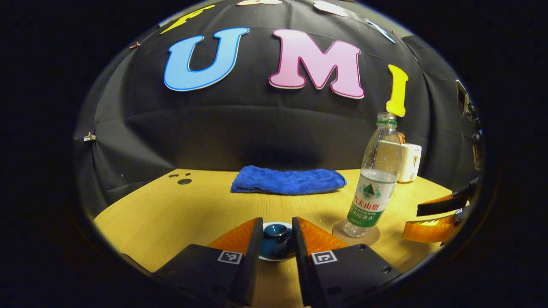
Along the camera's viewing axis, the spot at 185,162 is 18.9 inches out.
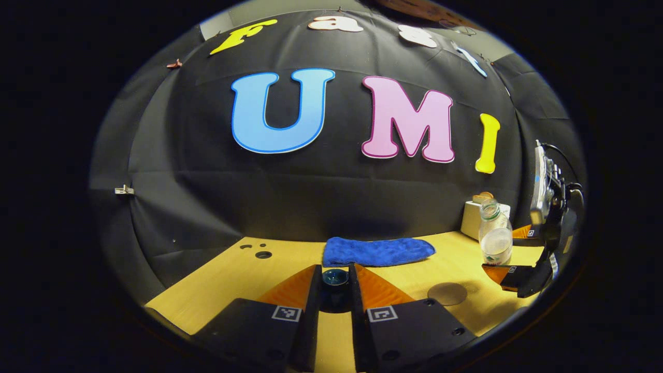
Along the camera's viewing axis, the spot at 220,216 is 19.5 inches out.
